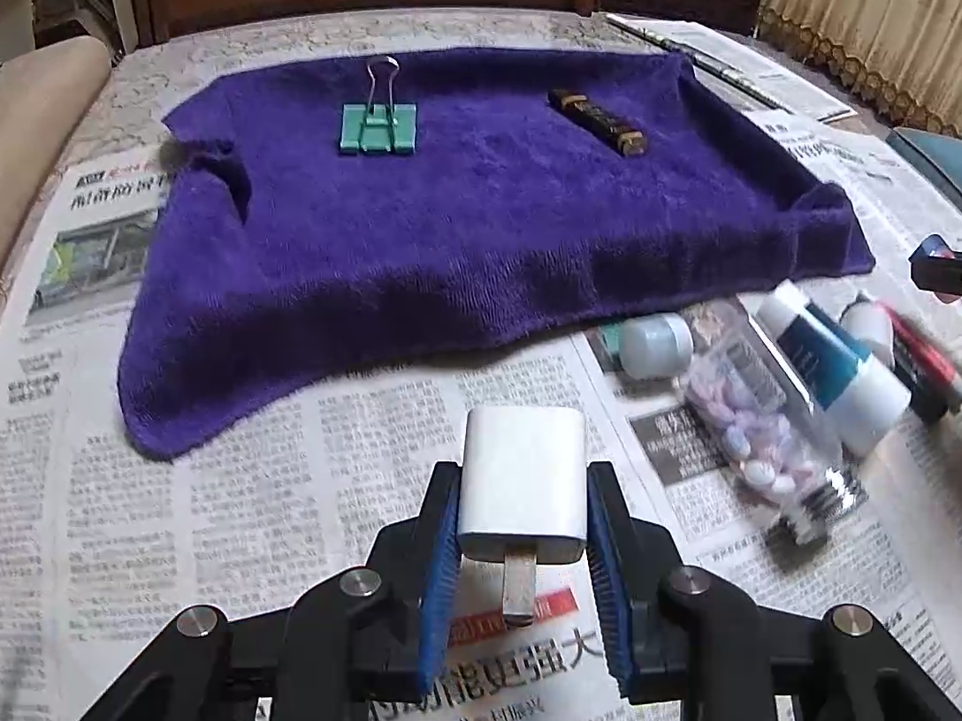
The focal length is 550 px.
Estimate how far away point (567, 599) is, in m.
0.15
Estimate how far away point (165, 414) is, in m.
0.15
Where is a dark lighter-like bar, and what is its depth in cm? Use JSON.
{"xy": [598, 124], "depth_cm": 32.1}
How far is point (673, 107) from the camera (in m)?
0.36
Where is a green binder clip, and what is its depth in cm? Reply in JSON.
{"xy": [378, 125], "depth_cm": 27.3}
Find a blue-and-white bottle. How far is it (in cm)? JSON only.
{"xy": [841, 368], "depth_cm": 18.7}
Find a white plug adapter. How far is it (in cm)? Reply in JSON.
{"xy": [524, 483], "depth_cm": 10.3}
